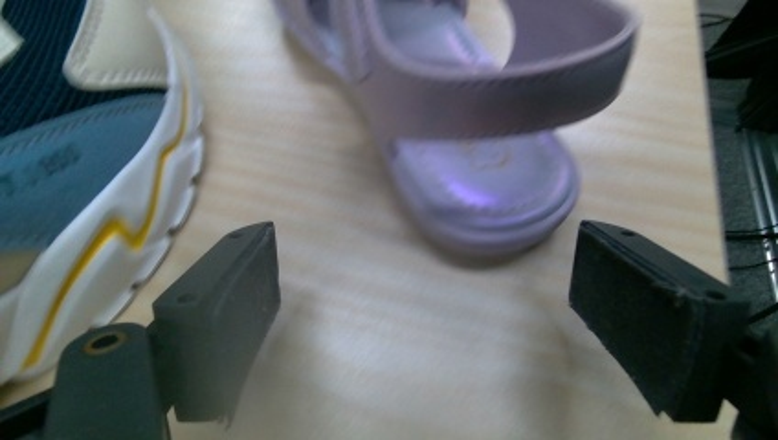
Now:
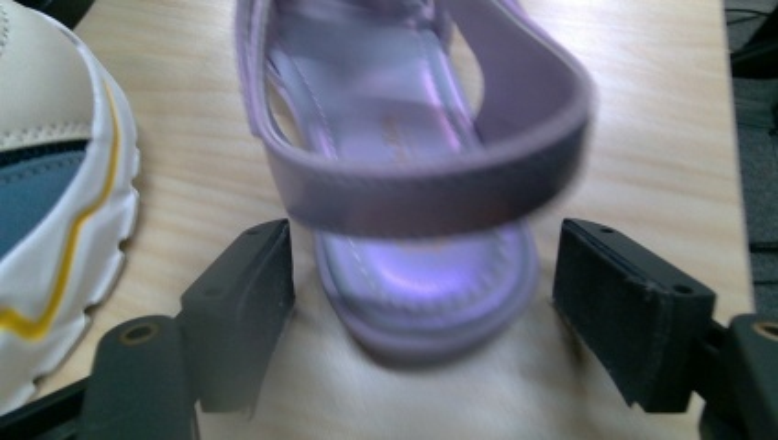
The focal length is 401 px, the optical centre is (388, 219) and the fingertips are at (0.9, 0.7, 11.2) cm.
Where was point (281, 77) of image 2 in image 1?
[329, 49]
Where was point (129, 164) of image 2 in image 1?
[196, 113]
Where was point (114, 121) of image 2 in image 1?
[183, 76]
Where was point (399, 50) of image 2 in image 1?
[422, 21]
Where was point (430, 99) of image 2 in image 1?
[458, 56]
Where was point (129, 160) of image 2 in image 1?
[196, 109]
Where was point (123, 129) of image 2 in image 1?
[190, 83]
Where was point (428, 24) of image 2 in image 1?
[446, 0]
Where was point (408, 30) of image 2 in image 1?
[424, 6]
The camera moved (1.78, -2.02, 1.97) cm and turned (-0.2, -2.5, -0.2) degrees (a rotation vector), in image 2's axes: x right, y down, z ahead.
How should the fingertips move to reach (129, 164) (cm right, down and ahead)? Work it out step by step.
Match in image 1: (196, 113)
Lens distortion: small
Corrected for the turn = (196, 113) rotated by (0.2, 2.5, 0.2) degrees = (217, 113)
Shift in x = 217 - 129 = 88 px
Pixels from centre = 217 - 388 = -171 px
Depth = (focal length · move right - pixels from centre · move ahead) / shift = (401 · 1.78 - (-171) · 1.97) / 88 = (713.78 - (-336.87)) / 88 = 1050.65 / 88 = 11.9 cm
Right of the camera = (x - centre x) · depth / focal length = (129 - 388) · 11.9 / 401 = -7.7 cm
Down from the camera = (y - centre y) · depth / focal length = (164 - 219) · 11.9 / 401 = -1.6 cm
Offset = (right, down, depth) - fingertips = (-7.7, -1.6, 11.9) - (0.9, 0.7, 11.2) = (-8.6, -2.3, 0.7) cm
Between the fingers? no
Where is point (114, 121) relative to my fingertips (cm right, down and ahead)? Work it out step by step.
Match in image 1: (183, 76)
Lens distortion: small
Corrected for the turn = (183, 76) rotated by (0.2, 2.5, 0.2) degrees = (205, 77)
Shift in x = 205 - 114 = 91 px
Pixels from centre = 205 - 388 = -183 px
Depth = (focal length · move right - pixels from centre · move ahead) / shift = (401 · 1.78 - (-183) · 1.97) / 91 = (713.78 - (-360.51)) / 91 = 1074.29 / 91 = 11.8 cm
Right of the camera = (x - centre x) · depth / focal length = (114 - 388) · 11.8 / 401 = -8.1 cm
Down from the camera = (y - centre y) · depth / focal length = (121 - 219) · 11.8 / 401 = -2.9 cm
Offset = (right, down, depth) - fingertips = (-8.1, -2.9, 11.8) - (0.9, 0.7, 11.2) = (-9.0, -3.6, 0.6) cm
Between the fingers? no
